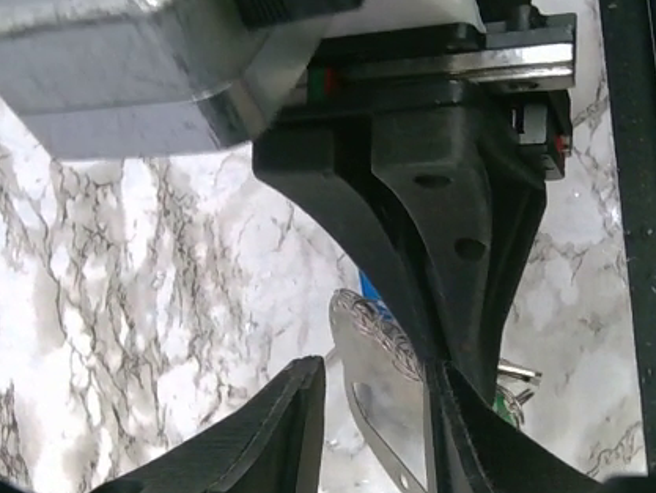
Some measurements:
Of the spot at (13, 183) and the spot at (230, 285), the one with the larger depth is the spot at (13, 183).
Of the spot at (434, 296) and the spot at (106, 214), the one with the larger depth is the spot at (106, 214).
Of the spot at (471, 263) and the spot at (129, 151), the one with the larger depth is the spot at (471, 263).
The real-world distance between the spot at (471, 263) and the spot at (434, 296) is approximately 2 cm.
